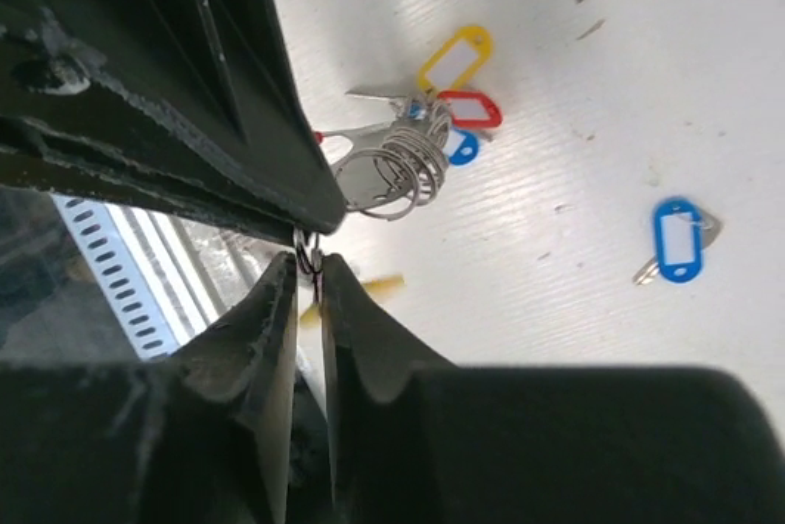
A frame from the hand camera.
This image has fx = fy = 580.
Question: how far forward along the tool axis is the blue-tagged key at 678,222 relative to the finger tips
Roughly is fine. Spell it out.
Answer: four inches

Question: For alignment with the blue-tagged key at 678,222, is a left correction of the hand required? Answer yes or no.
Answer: no

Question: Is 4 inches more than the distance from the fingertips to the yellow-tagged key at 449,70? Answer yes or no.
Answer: no

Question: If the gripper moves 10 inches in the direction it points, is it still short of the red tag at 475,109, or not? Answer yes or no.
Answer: no

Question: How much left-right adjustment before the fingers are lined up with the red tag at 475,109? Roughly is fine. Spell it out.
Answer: right four inches

